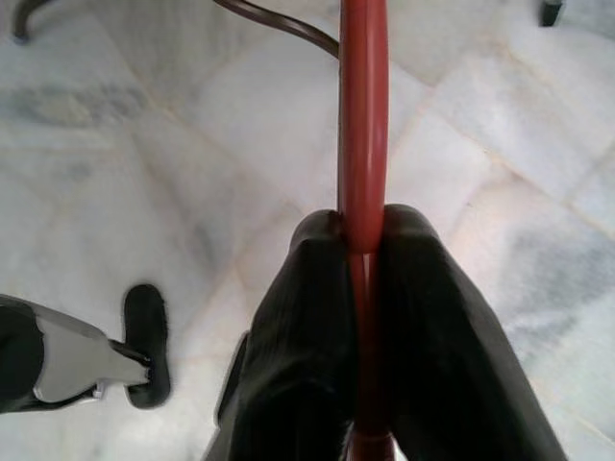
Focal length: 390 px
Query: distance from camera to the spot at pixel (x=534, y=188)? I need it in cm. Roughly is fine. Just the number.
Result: 61
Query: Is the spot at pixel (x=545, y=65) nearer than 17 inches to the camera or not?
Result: no
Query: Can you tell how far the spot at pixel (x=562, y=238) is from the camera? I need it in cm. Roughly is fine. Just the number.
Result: 60
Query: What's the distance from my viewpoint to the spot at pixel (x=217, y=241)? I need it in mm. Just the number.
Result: 640
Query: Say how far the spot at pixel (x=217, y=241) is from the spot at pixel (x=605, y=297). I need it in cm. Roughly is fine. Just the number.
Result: 61
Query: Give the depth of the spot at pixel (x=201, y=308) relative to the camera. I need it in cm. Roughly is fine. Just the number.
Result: 63
